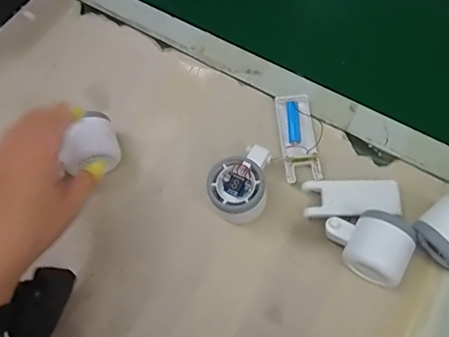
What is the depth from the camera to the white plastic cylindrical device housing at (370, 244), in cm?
43.2
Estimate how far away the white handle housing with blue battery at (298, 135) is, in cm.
50.4
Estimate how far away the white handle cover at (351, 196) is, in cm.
46.8
